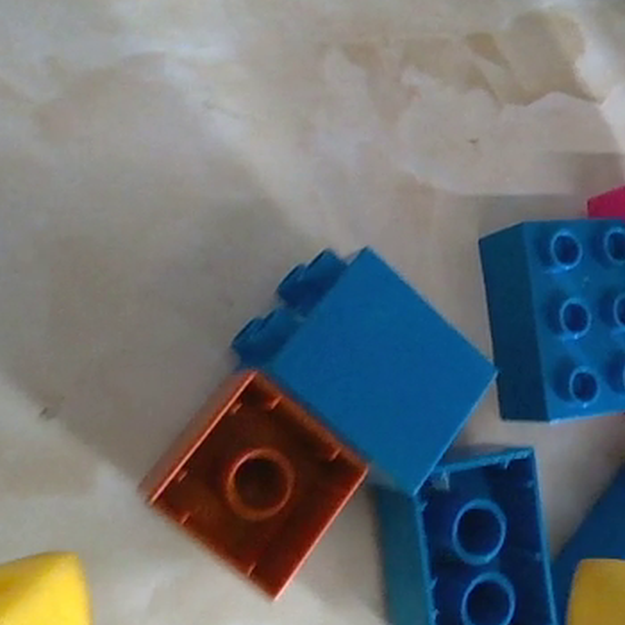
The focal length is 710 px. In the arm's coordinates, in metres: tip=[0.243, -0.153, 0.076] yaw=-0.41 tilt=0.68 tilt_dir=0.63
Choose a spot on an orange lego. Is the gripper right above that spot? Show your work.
Orange lego: at (254, 481)
Where the gripper would land: (237, 539)
Error right in the image ≈ 0.003 m
Error up in the image ≈ 0.010 m
Image right, in the arm's axes = (cos(yaw), sin(yaw)) = (cos(-0.41), sin(-0.41)) = (0.917, -0.399)
Image up, in the arm's axes = (-sin(yaw), cos(yaw)) = (0.399, 0.917)
Move = error right * image right + error up * image up = 0.003 * (0.917, -0.399) + 0.010 * (0.399, 0.917) = (0.007, 0.008) m
Goal = tip + move = (0.243, -0.153) + (0.007, 0.008) = (0.250, -0.145) m
Distance to move = sqrt(0.007^2 + 0.008^2) = 0.011 m
Lined up (within 0.02 m)? 0.011 < 0.02, so yes
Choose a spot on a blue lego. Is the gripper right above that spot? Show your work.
Blue lego: at (354, 347)
Where the gripper would land: (237, 539)
Error right in the image ≈ 0.018 m
Error up in the image ≈ 0.036 m
Image right, in the arm's axes = (cos(yaw), sin(yaw)) = (cos(-0.41), sin(-0.41)) = (0.917, -0.399)
Image up, in the arm's axes = (-sin(yaw), cos(yaw)) = (0.399, 0.917)
Move = error right * image right + error up * image up = 0.018 * (0.917, -0.399) + 0.036 * (0.399, 0.917) = (0.031, 0.026) m
Goal = tip + move = (0.243, -0.153) + (0.031, 0.026) = (0.274, -0.127) m
Distance to move = sqrt(0.031^2 + 0.026^2) = 0.040 m
Lined up (within 0.02 m)? 0.040 >= 0.02, so no
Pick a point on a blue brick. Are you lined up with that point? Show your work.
Blue brick: at (563, 308)
Where the gripper would land: (237, 539)
Error right in the image ≈ 0.074 m
Error up in the image ≈ 0.048 m
Image right, in the arm's axes = (cos(yaw), sin(yaw)) = (cos(-0.41), sin(-0.41)) = (0.917, -0.399)
Image up, in the arm's axes = (-sin(yaw), cos(yaw)) = (0.399, 0.917)
Move = error right * image right + error up * image up = 0.074 * (0.917, -0.399) + 0.048 * (0.399, 0.917) = (0.087, 0.014) m
Goal = tip + move = (0.243, -0.153) + (0.087, 0.014) = (0.330, -0.139) m
Distance to move = sqrt(0.087^2 + 0.014^2) = 0.088 m
Lined up (within 0.02 m)? 0.088 >= 0.02, so no
